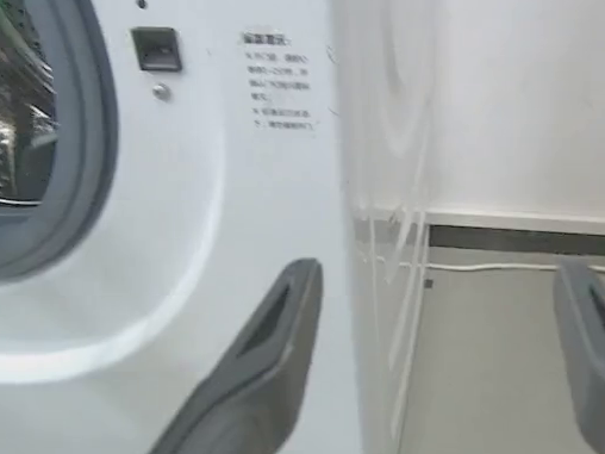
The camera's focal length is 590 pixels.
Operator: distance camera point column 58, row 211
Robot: It's about 392 mm away.
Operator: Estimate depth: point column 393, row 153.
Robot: About 446 mm from the camera.
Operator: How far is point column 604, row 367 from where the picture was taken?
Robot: Its depth is about 77 mm.
